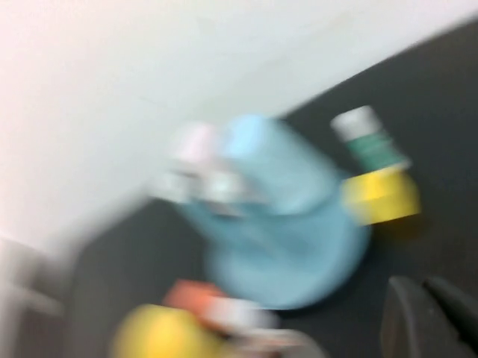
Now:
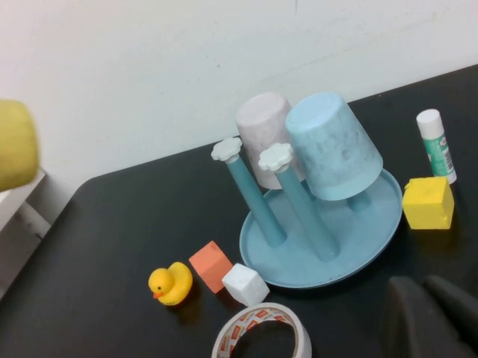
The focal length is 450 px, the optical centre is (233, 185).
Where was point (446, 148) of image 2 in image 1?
[388, 139]
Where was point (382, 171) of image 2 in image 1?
[334, 173]
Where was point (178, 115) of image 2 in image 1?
[134, 157]
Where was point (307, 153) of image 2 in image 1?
[253, 176]
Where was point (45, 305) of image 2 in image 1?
out of view
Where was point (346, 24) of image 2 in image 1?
[271, 39]
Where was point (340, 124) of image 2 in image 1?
[276, 142]
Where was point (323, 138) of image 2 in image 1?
[264, 159]
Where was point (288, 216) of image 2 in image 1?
[256, 236]
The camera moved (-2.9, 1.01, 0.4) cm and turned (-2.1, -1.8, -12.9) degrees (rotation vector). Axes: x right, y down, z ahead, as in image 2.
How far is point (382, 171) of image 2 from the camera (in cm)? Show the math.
Same point in image 1: (334, 173)
Lens distortion: small
Without the rotation = (334, 173) rotated by (2.1, 1.8, 12.9) degrees = (351, 181)
Parallax in x = 351 - 382 = -31 px
Pixels from centre = 351 - 233 = 118 px
Depth = (focal length * move right - pixels from centre * move ahead) / parallax = (450 * (-2.9) - 118 * 0.4) / (-31) = (-1305 - 47.2) / (-31) = -1352.2 / (-31) = 43.6 cm
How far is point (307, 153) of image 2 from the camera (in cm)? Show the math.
Same point in image 1: (253, 176)
Lens distortion: small
Without the rotation = (253, 176) rotated by (2.1, 1.8, 12.9) degrees = (270, 166)
Parallax in x = 270 - 307 = -37 px
Pixels from centre = 270 - 233 = 37 px
Depth = (focal length * move right - pixels from centre * move ahead) / parallax = (450 * (-2.9) - 37 * 0.4) / (-37) = (-1305 - 14.8) / (-37) = -1319.8 / (-37) = 35.7 cm
